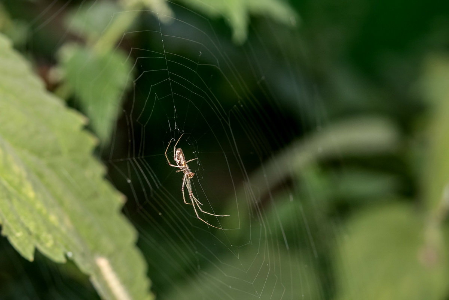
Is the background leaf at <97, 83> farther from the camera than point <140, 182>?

no

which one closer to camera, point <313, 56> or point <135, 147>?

point <135, 147>

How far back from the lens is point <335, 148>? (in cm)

26.4 cm

